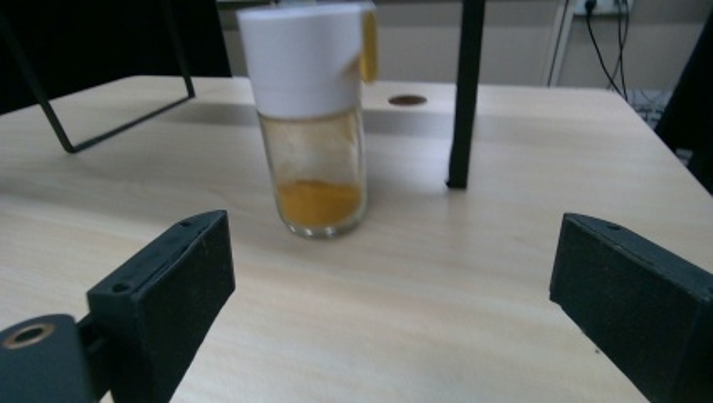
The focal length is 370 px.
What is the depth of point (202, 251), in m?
0.08
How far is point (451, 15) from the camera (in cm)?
139.0
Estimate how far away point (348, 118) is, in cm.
22.0
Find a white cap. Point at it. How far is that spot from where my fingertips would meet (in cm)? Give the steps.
Where the fingertips would meet: at (384, 229), depth ≈ 11.2 cm
White cap: at (300, 39), depth ≈ 18.3 cm
Forward = object depth - fingertip depth = 18.3 - 11.2 = 7.1 cm
Right of the fingertips ≈ -3.7 cm
Down from the fingertips ≈ -9.1 cm
Straight-line distance = sqrt(forward^2 + right^2 + down^2) = sqrt(7.1^2 + (-3.7)^2 + (-9.1)^2) = 12.1 cm
